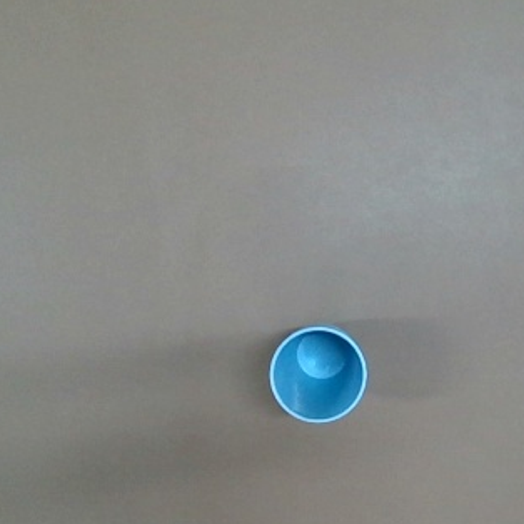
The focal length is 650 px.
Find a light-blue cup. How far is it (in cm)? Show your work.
Position in the image: (319, 372)
Edges: (271, 374), (366, 374)
Apparent size = 366 - 271 = 95 px
Physical size ≈ 8.6 cm
Distance = focal length * physical size / apparent size = 650 * 8.6 / 95 = 58.8 cm
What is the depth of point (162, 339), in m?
0.622
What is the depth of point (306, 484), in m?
0.637
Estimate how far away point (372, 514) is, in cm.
63.9
